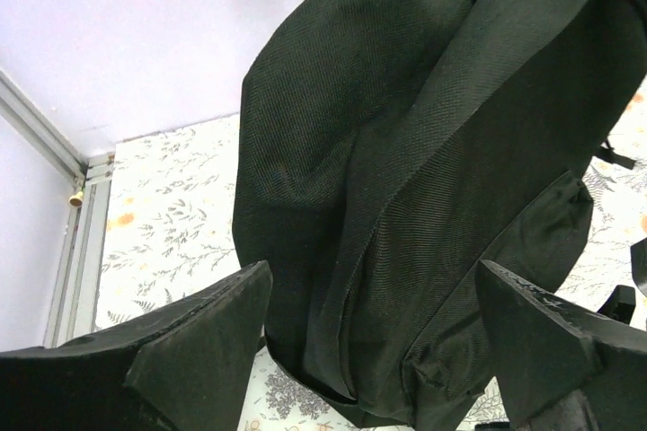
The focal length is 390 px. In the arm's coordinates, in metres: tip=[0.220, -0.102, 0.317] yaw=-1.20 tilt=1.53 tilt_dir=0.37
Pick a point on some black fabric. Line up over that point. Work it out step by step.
Black fabric: at (434, 107)
Where the gripper would land: (368, 268)
Offset right in the picture: about 0.024 m
Offset up in the picture: about 0.029 m
Picture right, in the arm's axes = (cos(yaw), sin(yaw)) = (cos(-1.20), sin(-1.20)) = (0.362, -0.932)
Picture up, in the arm's axes = (-sin(yaw), cos(yaw)) = (0.932, 0.362)
Move = offset right * picture right + offset up * picture up = 0.024 * (0.362, -0.932) + 0.029 * (0.932, 0.362) = (0.036, -0.012) m
Target = tip + move = (0.220, -0.102) + (0.036, -0.012) = (0.256, -0.114) m
Length of the move = sqrt(0.036^2 + (-0.012)^2) = 0.038 m
Lined up before moving (within 0.02 m)? 0.038 >= 0.02, so no
